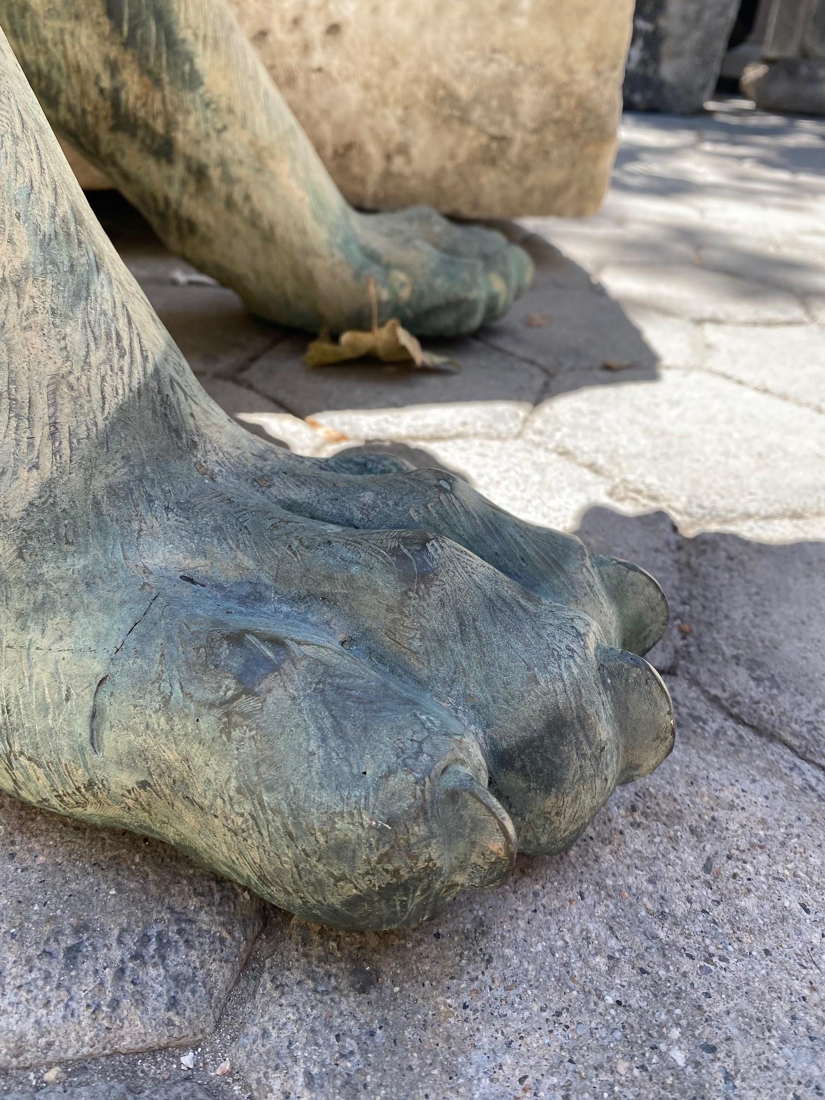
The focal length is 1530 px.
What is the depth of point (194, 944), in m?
0.611
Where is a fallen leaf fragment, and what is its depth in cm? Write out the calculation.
Location: (375, 346)
Edge pixels: (311, 342), (456, 363)
Apparent size = sqrt((456 - 311)^2 + (363 - 342)^2) = 147 px
True size: about 9.5 cm
Depth = focal length * true size / apparent size = 1530 * 9.5 / 147 = 98.9 cm
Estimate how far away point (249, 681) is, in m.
0.587
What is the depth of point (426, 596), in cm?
61.7
